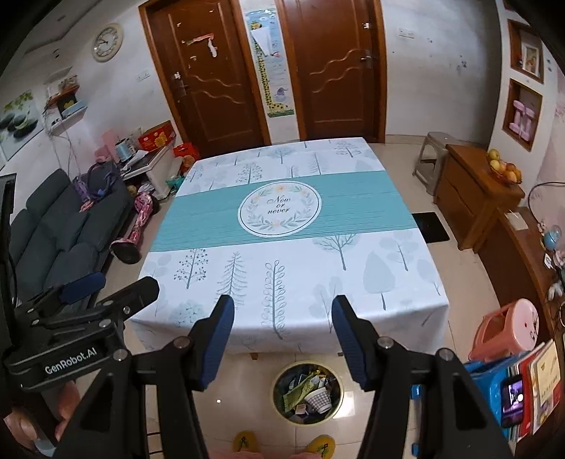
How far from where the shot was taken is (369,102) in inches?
73.99

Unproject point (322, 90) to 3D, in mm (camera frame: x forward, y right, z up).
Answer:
(1830, 392, 1370)

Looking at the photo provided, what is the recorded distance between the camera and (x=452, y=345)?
2.282 ft

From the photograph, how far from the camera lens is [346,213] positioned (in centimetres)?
47.1

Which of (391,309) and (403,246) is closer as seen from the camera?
(391,309)

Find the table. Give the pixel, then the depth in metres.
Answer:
[293, 246], 0.432 metres

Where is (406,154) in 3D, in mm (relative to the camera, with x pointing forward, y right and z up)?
(1832, 1209, 752)

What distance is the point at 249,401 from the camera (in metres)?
0.72

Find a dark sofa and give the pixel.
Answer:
(56, 239)

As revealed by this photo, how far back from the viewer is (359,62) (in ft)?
5.18

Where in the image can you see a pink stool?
(511, 329)

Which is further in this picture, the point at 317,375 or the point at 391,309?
the point at 317,375

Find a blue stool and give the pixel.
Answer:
(497, 390)

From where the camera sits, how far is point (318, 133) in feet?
7.07

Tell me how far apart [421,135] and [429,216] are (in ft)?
4.26

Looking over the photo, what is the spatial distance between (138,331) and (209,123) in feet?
7.25

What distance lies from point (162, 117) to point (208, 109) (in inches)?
19.47

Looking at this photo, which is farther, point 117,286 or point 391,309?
point 117,286

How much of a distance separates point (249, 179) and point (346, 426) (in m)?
0.99

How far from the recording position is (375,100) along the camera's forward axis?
181.9 centimetres

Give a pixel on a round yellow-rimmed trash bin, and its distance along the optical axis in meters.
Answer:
(308, 392), 0.592 meters

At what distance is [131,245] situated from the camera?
1310 mm
